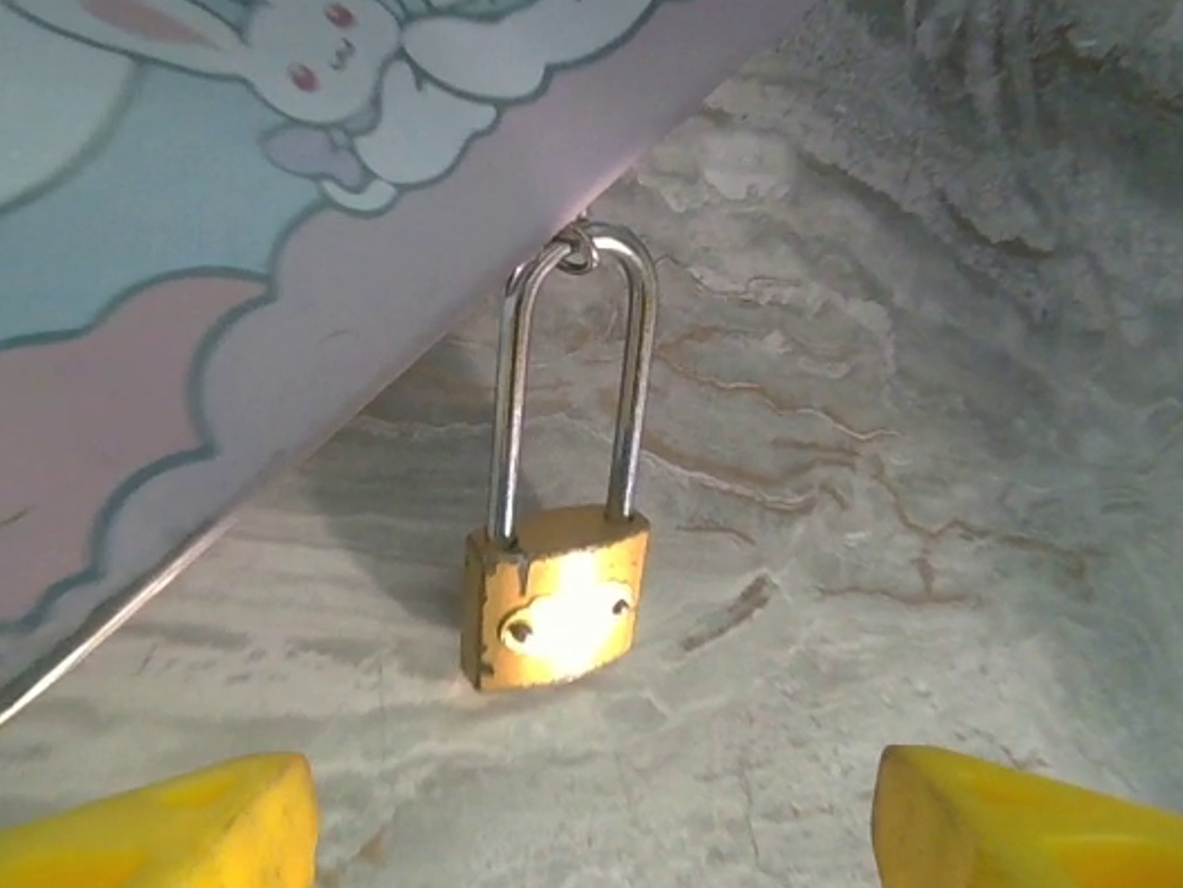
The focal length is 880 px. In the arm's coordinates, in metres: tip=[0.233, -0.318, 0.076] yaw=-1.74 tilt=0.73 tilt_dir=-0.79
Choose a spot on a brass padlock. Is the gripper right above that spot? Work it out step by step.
Brass padlock: at (555, 578)
Going straight down, the gripper lands at: (428, 721)
Gap right in the image ~ 0.013 m
Gap up in the image ~ 0.024 m
Image right, in the arm's axes = (cos(yaw), sin(yaw)) = (cos(-1.74), sin(-1.74)) = (-0.168, -0.986)
Image up, in the arm's axes = (-sin(yaw), cos(yaw)) = (0.986, -0.168)
Move = gap right * image right + gap up * image up = 0.013 * (-0.168, -0.986) + 0.024 * (0.986, -0.168) = (0.021, -0.017) m
New position = tip + move = (0.233, -0.318) + (0.021, -0.017) = (0.254, -0.335) m
Distance to move = sqrt(0.021**2 + (-0.017)**2) = 0.027 m
Lined up (within 0.02 m)? 0.027 >= 0.02, so no
